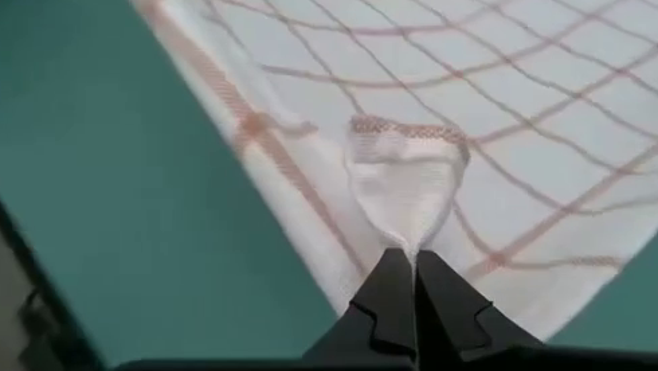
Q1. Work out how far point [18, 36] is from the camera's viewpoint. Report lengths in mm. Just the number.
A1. 555

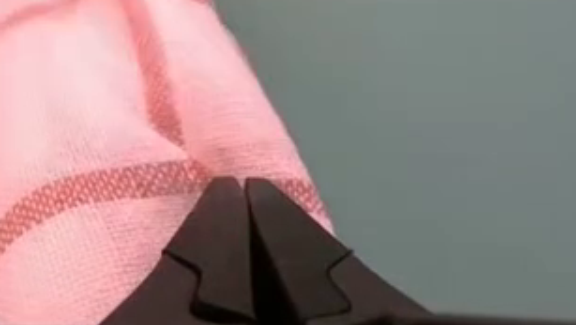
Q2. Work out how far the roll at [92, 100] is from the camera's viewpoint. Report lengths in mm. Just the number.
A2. 117

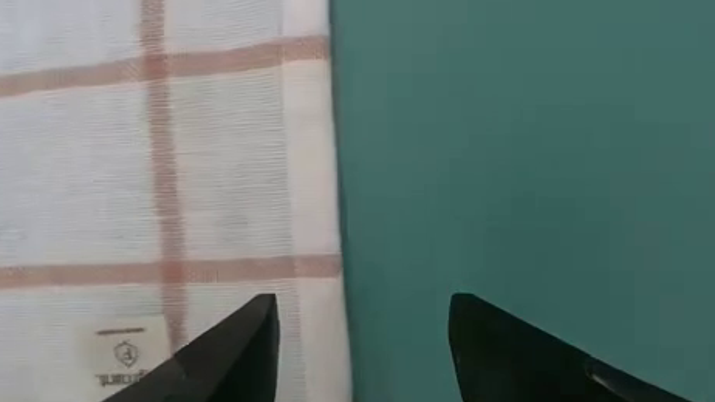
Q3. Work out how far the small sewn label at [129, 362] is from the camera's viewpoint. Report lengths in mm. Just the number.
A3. 142

